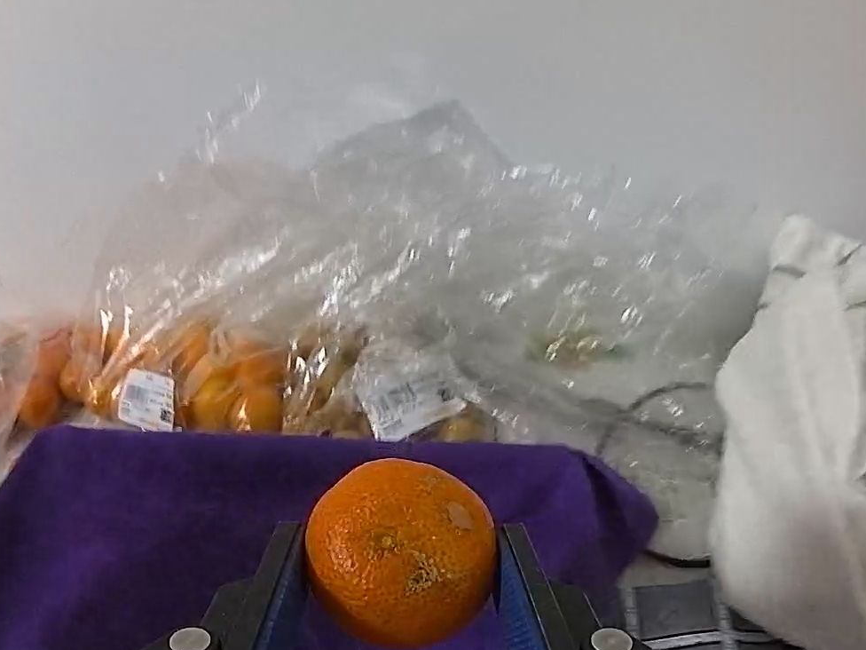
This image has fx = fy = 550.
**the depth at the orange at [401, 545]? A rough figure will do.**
101 millimeters

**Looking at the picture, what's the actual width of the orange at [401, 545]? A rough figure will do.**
38 millimeters

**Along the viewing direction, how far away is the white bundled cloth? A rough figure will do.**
160 millimeters

